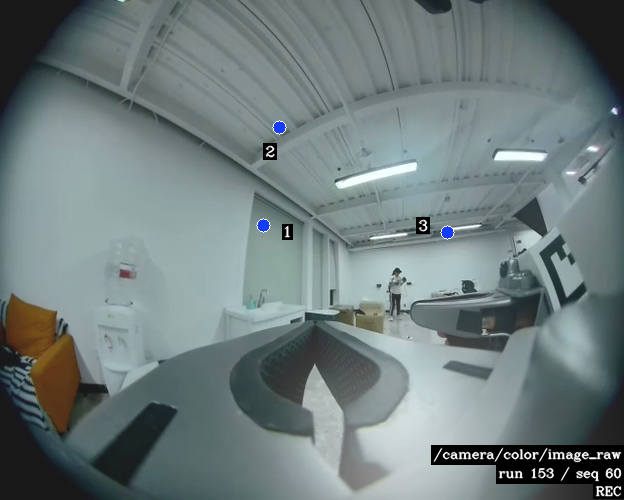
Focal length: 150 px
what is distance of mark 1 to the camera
Roughly 2.31 meters
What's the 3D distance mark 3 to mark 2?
Roughly 5.47 meters
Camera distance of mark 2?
Roughly 1.44 meters
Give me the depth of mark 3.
Roughly 3.85 meters
